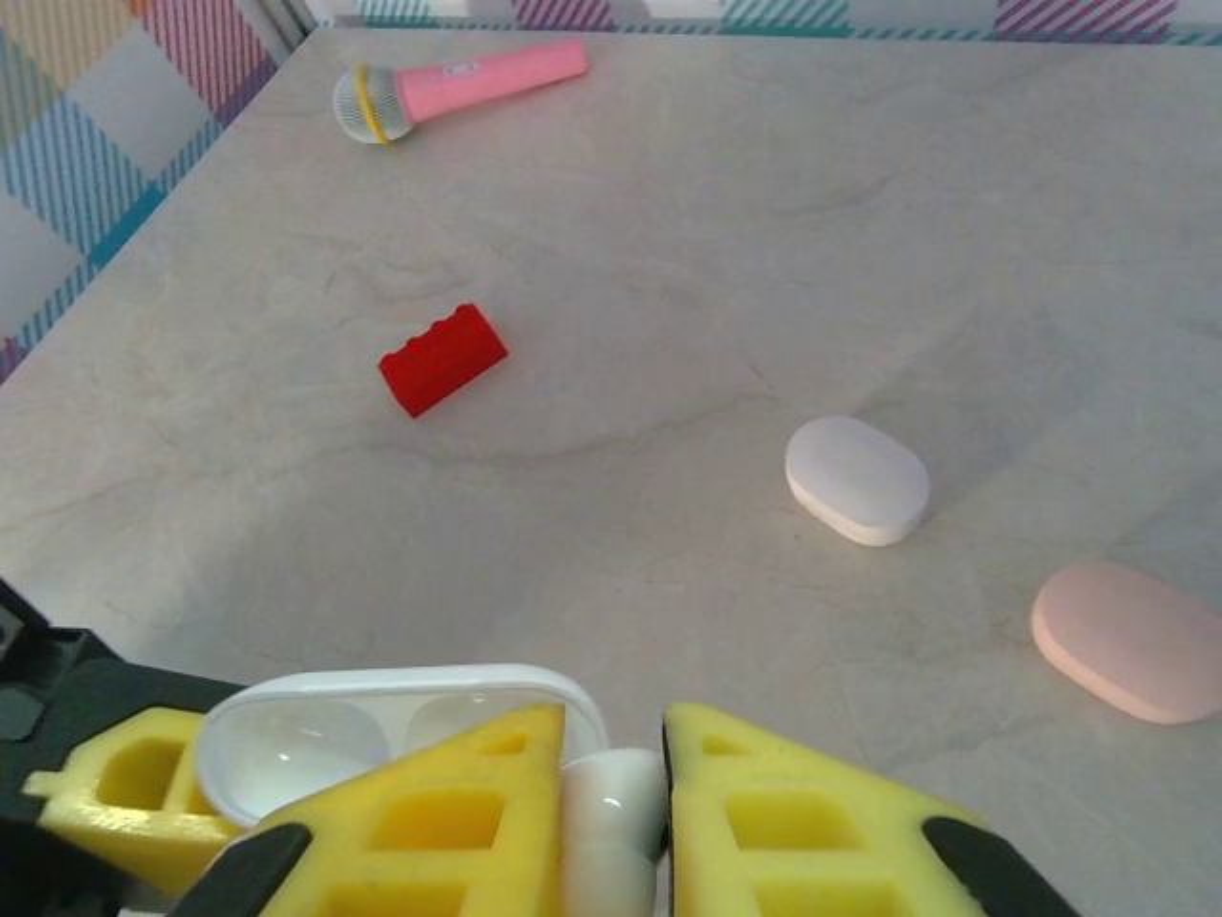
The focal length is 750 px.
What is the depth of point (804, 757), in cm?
7.5
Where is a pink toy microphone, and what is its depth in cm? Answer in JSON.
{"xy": [459, 86], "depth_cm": 51.4}
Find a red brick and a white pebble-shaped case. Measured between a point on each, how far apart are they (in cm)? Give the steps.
Red brick: pixel (442, 358), depth: about 39.9 cm
White pebble-shaped case: pixel (858, 478), depth: about 29.7 cm
Gap across the image: about 19.7 cm
Depth gap = 39.9 - 29.7 = 10.2 cm
Distance = sqrt(gap across the image^2 + depth gap^2) = sqrt(19.7^2 + 10.2^2) = 22.2 cm
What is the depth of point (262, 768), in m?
0.109
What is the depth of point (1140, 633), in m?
0.244
